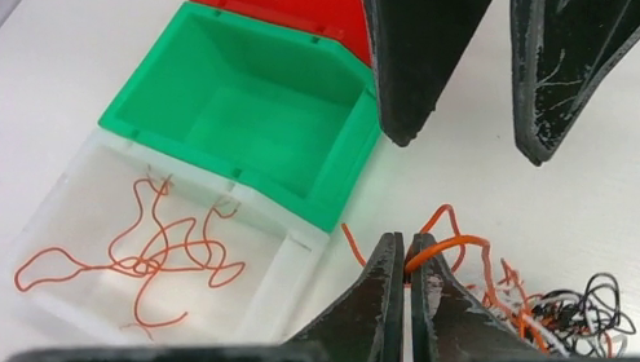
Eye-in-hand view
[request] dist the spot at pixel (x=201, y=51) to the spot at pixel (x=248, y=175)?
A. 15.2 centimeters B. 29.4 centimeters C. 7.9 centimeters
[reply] A
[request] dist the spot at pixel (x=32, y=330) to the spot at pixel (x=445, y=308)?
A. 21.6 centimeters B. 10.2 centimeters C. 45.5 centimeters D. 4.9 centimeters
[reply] C
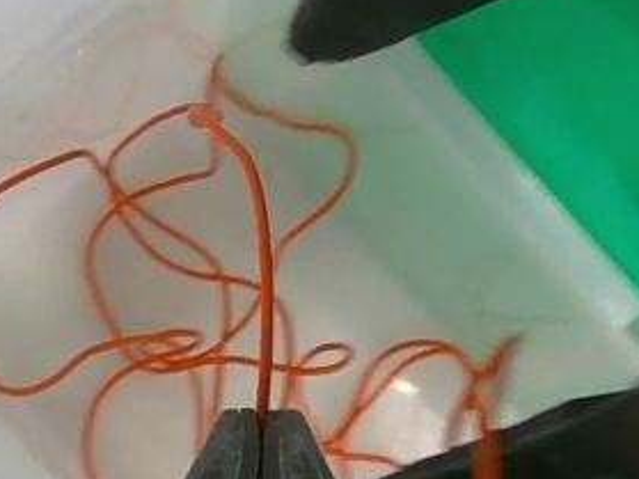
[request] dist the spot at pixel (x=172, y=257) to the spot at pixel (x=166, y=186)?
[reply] 1.9 centimeters
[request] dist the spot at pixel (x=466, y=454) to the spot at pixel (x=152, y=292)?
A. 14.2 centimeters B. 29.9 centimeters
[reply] A
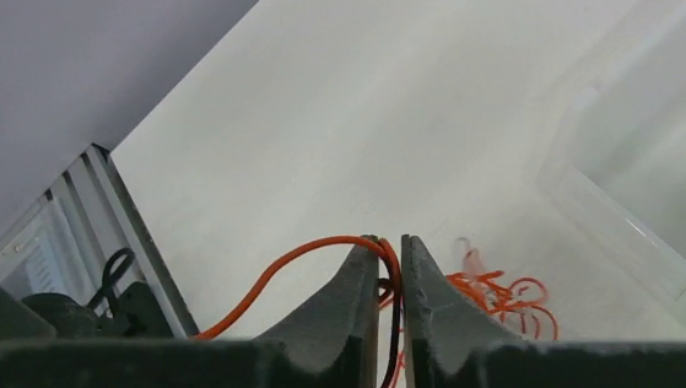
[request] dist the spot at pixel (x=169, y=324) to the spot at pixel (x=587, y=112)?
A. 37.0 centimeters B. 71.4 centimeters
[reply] A
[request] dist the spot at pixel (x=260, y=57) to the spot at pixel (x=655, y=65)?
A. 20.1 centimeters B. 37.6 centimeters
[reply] B
